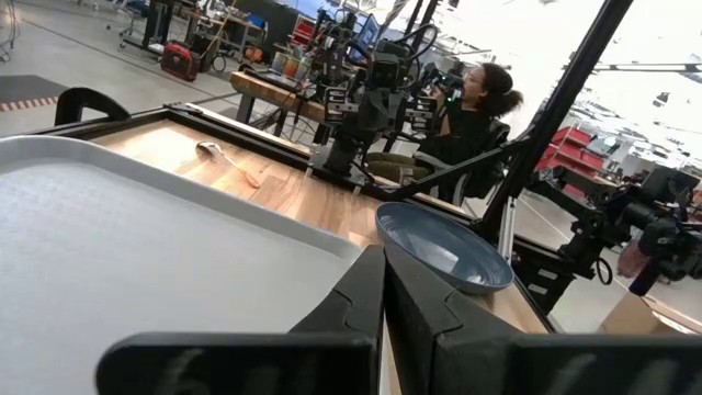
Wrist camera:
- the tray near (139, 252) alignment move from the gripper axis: 220 mm to the left, then 111 mm down
